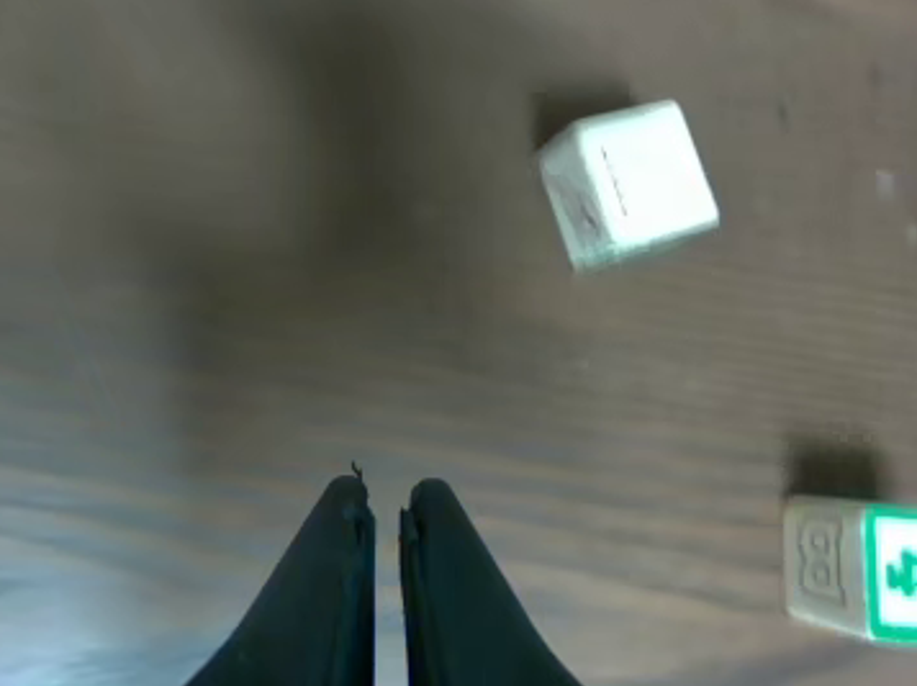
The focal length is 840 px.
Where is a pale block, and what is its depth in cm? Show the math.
Position in the image: (625, 178)
Edges: (554, 206), (697, 156)
Size in pixels = sqrt((697 - 554)^2 + (206 - 156)^2) = 151 px
Actual size: about 3.7 cm
Distance = focal length * actual size / size in pixels = 840 * 3.7 / 151 = 20.6 cm
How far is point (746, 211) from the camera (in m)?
0.239
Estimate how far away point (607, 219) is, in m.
0.197
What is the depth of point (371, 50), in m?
0.229
